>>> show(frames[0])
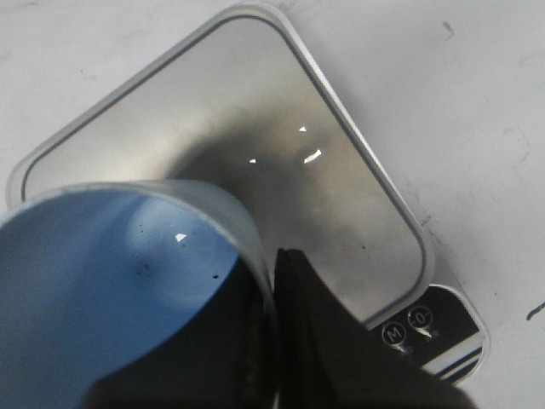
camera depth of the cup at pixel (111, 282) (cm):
16.4
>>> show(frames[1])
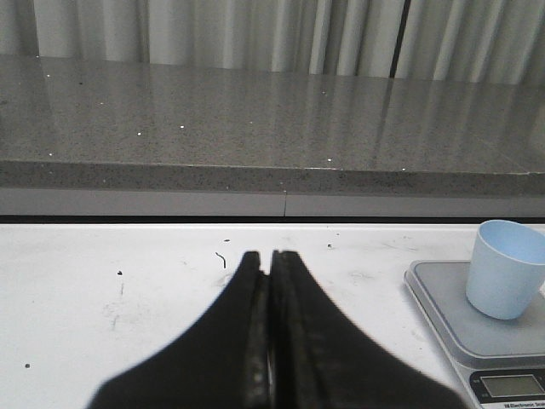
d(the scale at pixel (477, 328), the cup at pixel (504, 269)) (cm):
6.9
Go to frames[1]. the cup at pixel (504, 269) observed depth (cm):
40.1
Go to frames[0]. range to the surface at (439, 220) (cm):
21.0
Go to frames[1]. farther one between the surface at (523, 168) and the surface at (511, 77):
surface at (511, 77)
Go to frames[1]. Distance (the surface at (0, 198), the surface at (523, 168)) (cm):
76.7
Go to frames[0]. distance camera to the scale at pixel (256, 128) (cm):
17.2
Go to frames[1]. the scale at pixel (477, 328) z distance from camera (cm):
42.4
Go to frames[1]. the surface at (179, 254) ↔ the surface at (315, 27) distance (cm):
77.5
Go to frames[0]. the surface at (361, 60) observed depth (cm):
20.3
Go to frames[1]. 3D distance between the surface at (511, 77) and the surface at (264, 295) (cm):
135.8
